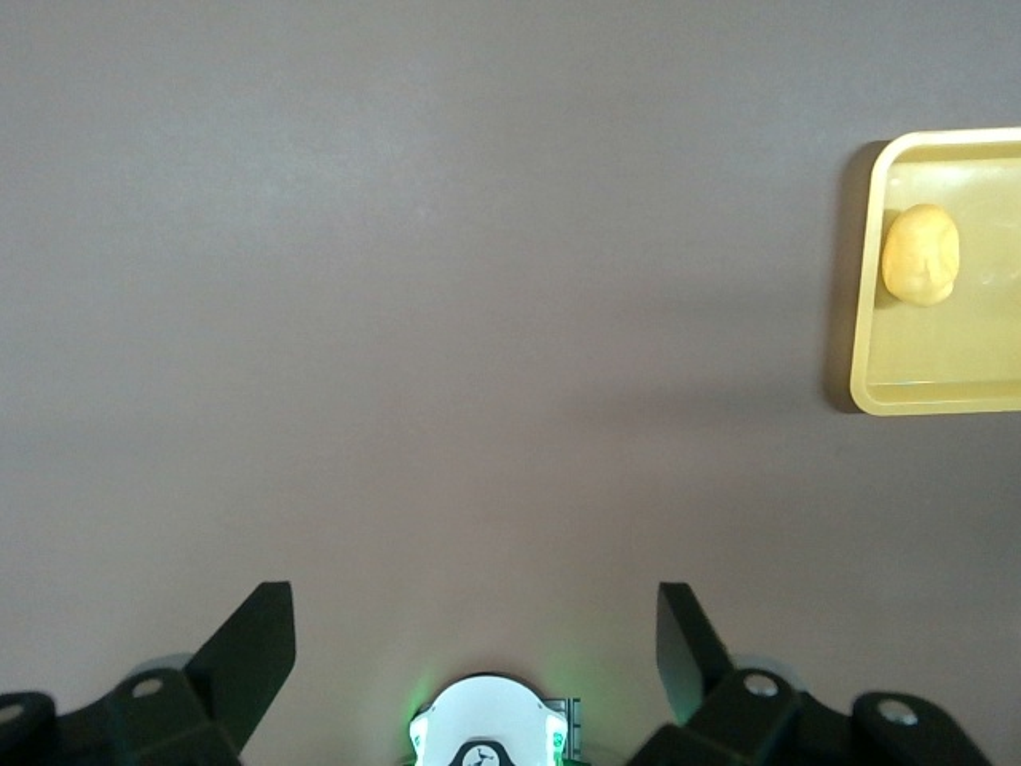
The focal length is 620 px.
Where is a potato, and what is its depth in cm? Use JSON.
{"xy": [921, 256], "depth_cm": 54.5}
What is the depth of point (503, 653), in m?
0.70
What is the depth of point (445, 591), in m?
0.68
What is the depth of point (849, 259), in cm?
58.6
